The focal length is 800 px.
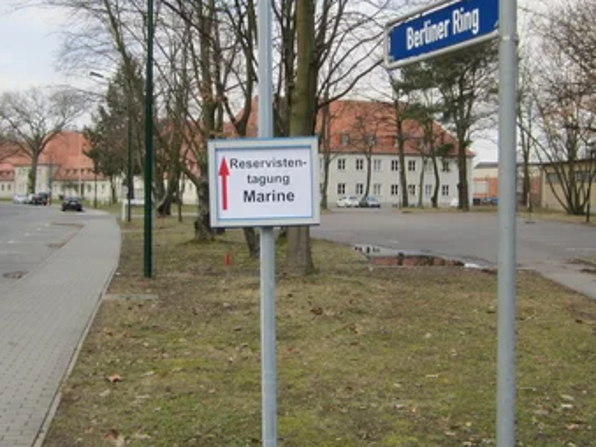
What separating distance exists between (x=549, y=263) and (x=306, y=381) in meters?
13.9

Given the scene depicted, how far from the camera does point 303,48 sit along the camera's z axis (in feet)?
41.9

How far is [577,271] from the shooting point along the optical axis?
17.4 metres

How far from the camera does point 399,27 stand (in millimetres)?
3144

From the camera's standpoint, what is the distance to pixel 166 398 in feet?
20.9

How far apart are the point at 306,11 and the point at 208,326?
18.2 ft

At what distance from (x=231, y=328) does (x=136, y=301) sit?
303 cm

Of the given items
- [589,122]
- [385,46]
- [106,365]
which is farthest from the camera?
[589,122]

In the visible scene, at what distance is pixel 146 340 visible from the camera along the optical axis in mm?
8969

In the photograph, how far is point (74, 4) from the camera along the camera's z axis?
19.2m

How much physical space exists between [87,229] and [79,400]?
3000 centimetres

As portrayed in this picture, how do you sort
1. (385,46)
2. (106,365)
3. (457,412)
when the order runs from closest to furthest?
(385,46) < (457,412) < (106,365)

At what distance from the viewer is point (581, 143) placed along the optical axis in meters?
50.4

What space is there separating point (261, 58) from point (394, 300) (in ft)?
28.9

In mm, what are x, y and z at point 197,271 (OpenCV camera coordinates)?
(-2092, 1006, 16566)

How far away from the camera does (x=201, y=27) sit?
1825cm

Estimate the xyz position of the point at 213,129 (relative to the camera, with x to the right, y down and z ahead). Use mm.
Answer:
(-2373, -2637, 22293)

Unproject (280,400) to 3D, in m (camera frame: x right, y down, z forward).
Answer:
(-0.14, 1.38, 6.27)

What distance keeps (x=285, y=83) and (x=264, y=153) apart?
49.7 ft

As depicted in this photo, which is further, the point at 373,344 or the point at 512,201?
the point at 373,344

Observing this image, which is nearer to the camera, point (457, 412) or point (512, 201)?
point (512, 201)

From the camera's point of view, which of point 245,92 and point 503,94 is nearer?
point 503,94

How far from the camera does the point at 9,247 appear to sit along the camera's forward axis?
24527 mm
